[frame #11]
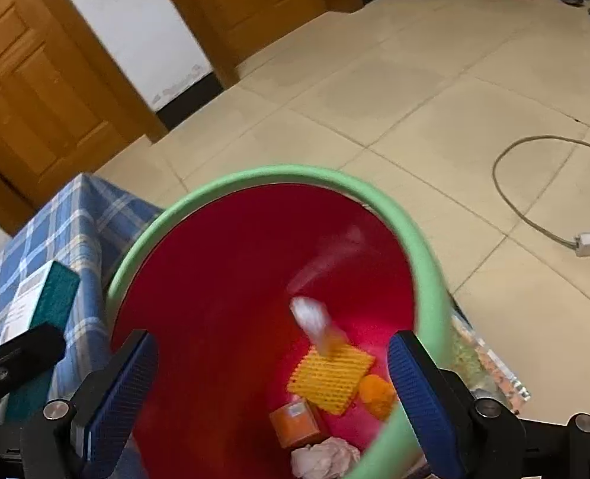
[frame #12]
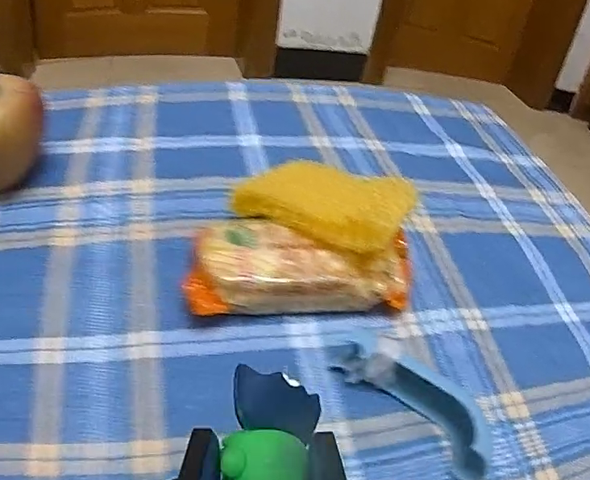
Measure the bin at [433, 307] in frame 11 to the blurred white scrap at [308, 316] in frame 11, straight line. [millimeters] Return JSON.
{"answer_mm": 232}

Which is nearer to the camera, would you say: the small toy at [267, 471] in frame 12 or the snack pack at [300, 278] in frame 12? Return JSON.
{"answer": "small toy"}

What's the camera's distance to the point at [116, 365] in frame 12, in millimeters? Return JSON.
{"answer_mm": 175}

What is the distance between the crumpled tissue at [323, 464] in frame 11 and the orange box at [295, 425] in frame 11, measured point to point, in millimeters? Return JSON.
{"answer_mm": 56}

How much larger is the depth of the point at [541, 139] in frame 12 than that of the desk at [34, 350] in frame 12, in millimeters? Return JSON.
{"answer_mm": 1674}

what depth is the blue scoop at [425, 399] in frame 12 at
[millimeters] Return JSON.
{"answer_mm": 179}

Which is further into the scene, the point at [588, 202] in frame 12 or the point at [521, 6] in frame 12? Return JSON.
{"answer": "point at [521, 6] in frame 12"}

